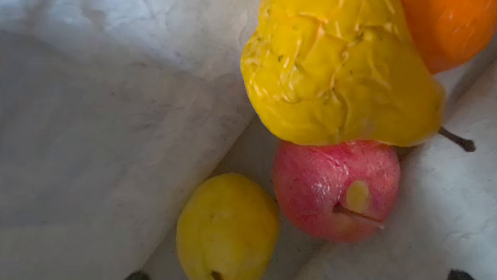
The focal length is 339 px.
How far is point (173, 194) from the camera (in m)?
0.183
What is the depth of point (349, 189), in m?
0.146
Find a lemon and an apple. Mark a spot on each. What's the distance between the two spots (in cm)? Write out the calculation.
Lemon: pixel (227, 233), depth ≈ 16.4 cm
Apple: pixel (337, 193), depth ≈ 14.6 cm
Gap in the image plane ≈ 5.6 cm
Depth gap = 16.4 − 14.6 = 1.8 cm
Straight-line distance = √(gap in the image plane² + depth gap²) = √(5.6² + 1.8²) = 5.9 cm
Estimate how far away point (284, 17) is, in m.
0.108
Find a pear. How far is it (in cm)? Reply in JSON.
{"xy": [337, 53], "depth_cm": 10.5}
